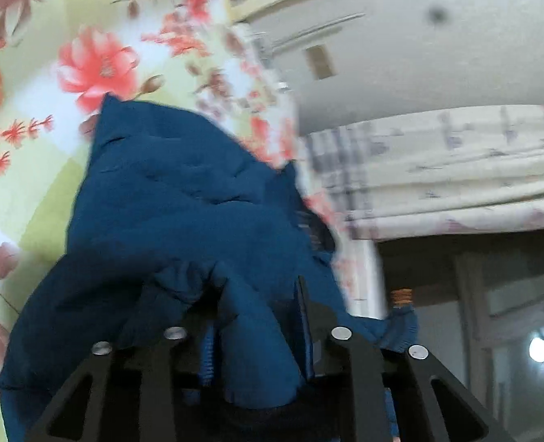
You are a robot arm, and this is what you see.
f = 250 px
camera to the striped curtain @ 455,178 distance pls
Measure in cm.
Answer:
75.4
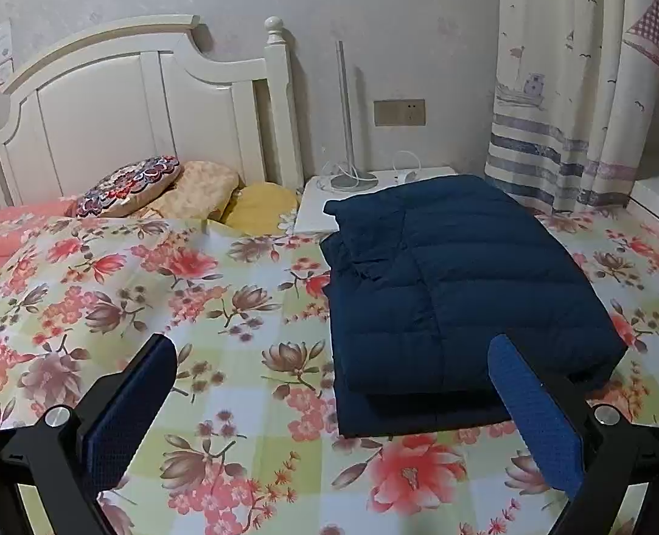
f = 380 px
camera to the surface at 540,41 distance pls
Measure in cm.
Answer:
72.5
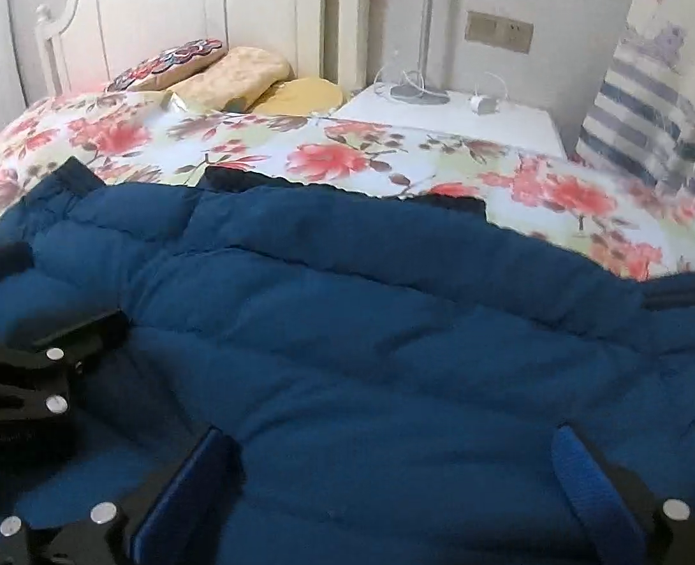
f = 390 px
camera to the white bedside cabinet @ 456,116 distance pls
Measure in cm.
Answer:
82.7
